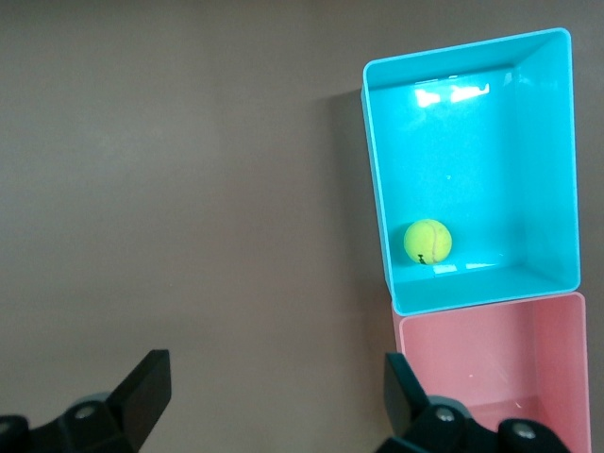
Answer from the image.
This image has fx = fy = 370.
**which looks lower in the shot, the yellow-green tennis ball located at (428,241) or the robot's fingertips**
the robot's fingertips

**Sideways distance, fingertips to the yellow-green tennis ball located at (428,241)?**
right by 185 mm

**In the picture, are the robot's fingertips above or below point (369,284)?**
below

